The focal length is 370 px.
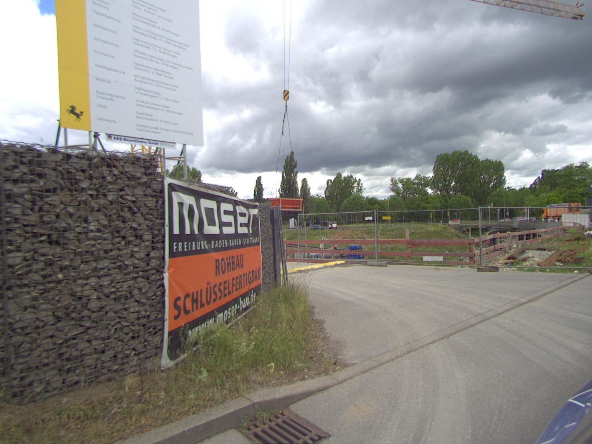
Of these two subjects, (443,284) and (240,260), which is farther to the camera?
(443,284)

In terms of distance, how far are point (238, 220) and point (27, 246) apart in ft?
9.63

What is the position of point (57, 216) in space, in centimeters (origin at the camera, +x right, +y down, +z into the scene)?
(-188, -4, 283)

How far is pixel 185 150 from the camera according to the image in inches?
342

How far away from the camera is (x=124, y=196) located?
10.5 ft

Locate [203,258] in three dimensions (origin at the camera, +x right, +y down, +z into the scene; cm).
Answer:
(-105, 39, 412)

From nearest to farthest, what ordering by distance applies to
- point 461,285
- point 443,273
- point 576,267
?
point 461,285 → point 443,273 → point 576,267

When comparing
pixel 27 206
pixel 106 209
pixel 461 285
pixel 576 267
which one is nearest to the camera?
pixel 27 206

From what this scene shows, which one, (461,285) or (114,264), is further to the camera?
(461,285)

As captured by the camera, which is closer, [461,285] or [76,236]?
[76,236]

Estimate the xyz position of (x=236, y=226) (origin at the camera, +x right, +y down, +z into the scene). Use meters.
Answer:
(-0.87, 0.07, 5.34)

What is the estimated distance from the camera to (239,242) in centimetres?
543

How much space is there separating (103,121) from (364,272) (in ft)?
26.8

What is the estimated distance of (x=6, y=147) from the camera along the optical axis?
260cm

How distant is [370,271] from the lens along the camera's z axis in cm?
1185

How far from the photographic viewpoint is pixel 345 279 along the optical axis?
405 inches

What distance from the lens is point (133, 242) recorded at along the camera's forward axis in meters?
3.25

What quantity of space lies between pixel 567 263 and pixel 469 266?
3.43 meters

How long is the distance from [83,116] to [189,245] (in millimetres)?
4432

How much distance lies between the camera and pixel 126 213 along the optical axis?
10.5 feet

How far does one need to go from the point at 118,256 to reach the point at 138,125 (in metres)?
4.97

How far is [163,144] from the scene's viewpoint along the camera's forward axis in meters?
7.77

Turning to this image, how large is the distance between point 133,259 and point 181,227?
2.00 ft
